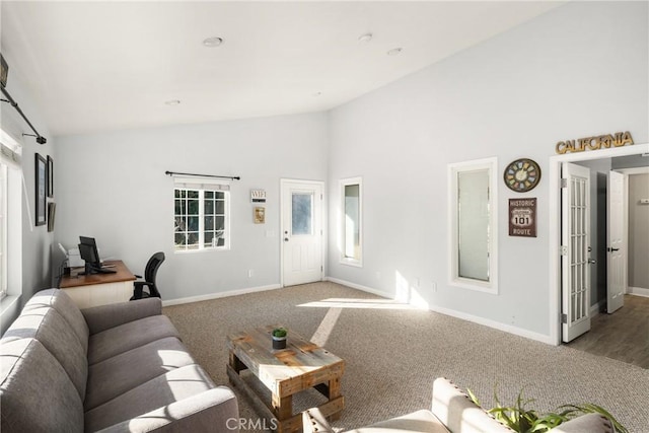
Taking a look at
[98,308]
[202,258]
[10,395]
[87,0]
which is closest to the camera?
[10,395]

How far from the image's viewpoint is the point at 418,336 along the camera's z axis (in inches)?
155

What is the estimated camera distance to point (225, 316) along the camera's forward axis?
4613 mm

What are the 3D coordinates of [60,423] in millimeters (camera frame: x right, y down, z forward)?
(-1048, 820, 1356)

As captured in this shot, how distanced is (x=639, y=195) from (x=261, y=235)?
21.1 feet

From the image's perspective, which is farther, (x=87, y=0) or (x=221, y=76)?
(x=221, y=76)

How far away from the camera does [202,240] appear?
5547 millimetres

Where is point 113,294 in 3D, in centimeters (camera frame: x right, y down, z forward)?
(-214, 79, 347)

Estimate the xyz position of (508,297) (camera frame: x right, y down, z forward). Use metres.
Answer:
(2.20, 0.97, 4.09)

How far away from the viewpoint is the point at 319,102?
6.02 metres

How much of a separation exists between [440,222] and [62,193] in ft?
16.7

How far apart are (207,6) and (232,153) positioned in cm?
374

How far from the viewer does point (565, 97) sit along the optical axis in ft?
11.8

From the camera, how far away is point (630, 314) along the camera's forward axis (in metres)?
4.62

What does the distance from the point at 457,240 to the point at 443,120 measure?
1695mm

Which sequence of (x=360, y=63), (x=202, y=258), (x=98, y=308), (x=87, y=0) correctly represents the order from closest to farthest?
(x=87, y=0) < (x=98, y=308) < (x=360, y=63) < (x=202, y=258)

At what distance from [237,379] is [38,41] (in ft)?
8.71

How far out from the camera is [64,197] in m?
4.49

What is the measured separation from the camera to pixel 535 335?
382 cm

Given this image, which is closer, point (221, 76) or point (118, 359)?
point (118, 359)

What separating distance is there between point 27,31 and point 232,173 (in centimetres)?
384

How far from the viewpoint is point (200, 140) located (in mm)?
5449

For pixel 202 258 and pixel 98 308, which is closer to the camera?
pixel 98 308
